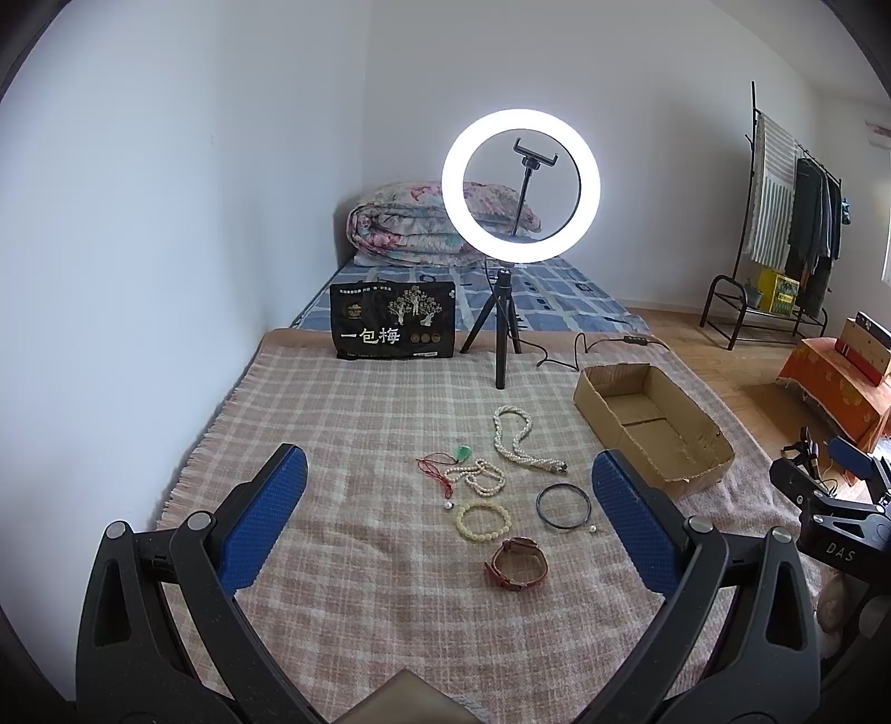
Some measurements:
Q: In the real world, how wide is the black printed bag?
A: Around 5.6 inches
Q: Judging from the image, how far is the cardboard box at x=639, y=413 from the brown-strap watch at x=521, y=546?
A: Around 13.2 inches
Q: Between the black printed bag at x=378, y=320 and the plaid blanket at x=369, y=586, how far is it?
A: Around 17.9 inches
